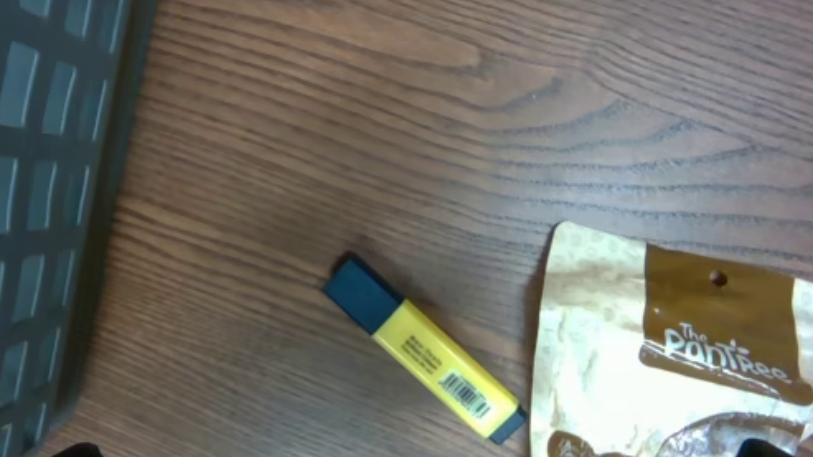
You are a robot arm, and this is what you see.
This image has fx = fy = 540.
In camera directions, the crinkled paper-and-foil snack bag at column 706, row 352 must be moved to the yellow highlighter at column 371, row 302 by 0.142 metres left, 0.020 metres up and 0.027 metres forward.
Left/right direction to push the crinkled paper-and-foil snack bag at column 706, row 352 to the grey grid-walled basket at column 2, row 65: left.
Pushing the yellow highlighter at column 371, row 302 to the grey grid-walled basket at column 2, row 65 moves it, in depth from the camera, closer
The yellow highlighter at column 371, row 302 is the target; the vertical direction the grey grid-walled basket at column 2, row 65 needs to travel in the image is down.
